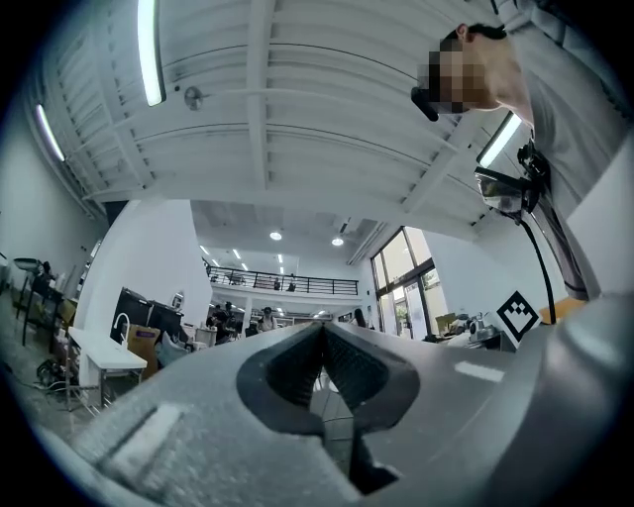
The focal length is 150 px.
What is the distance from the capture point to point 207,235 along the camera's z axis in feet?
23.018

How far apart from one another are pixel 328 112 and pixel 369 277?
6648 mm

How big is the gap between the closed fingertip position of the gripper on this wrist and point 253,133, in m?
1.515

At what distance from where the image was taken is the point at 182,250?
2.802 m

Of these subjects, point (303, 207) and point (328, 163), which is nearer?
point (328, 163)

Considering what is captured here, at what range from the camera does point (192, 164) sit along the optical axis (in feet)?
4.493

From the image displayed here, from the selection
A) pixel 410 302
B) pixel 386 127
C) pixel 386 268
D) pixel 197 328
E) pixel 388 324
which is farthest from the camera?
pixel 386 268

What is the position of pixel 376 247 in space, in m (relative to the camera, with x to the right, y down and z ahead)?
(2.656, -0.116, 6.591)

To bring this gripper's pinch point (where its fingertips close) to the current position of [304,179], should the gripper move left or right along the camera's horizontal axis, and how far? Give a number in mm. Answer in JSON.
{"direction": "left", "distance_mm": 176}

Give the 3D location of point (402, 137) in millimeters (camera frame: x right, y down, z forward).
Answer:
(837, -1127, 1171)

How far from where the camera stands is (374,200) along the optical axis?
183.3 centimetres

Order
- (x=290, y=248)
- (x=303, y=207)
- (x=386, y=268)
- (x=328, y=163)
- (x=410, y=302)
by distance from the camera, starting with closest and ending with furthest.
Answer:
(x=328, y=163)
(x=303, y=207)
(x=410, y=302)
(x=386, y=268)
(x=290, y=248)

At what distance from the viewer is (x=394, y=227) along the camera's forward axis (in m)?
5.421

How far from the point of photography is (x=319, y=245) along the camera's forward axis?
26.499 ft

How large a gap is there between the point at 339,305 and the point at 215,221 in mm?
7710

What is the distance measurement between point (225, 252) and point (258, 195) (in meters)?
7.743

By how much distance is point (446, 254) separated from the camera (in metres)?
2.911

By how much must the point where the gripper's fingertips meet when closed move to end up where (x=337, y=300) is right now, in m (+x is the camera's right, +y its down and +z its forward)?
(0.865, 2.372, 6.747)

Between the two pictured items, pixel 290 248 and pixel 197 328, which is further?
pixel 290 248

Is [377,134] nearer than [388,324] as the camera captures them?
Yes

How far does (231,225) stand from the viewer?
7.225m

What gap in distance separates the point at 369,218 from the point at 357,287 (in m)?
6.071

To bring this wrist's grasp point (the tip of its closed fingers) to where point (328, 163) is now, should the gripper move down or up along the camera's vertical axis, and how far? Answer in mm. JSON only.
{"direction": "up", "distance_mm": 989}

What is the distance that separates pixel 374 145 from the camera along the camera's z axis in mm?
1274

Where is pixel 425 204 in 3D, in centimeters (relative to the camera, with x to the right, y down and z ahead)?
(154.7, -65.7, 185.9)

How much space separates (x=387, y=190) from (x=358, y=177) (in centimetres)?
45.5

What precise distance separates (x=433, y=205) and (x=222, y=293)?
7.908 metres
